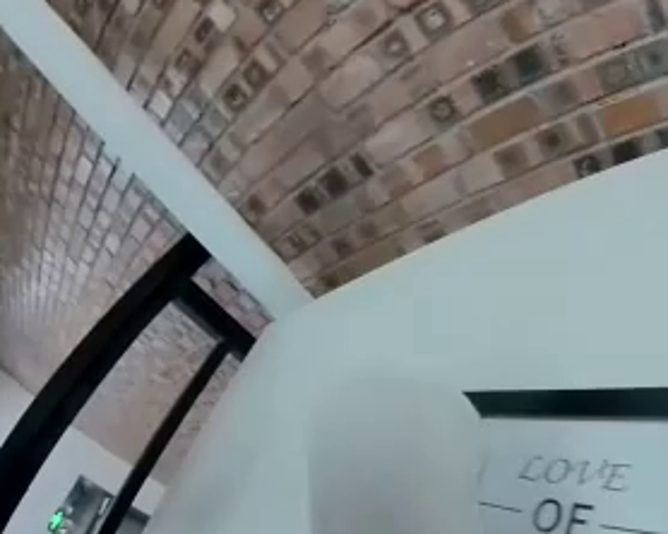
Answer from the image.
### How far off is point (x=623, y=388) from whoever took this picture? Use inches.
5.1 inches

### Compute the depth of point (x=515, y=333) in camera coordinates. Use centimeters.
21.3 centimeters

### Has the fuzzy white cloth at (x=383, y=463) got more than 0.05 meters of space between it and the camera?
yes

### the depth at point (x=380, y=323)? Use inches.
14.0 inches

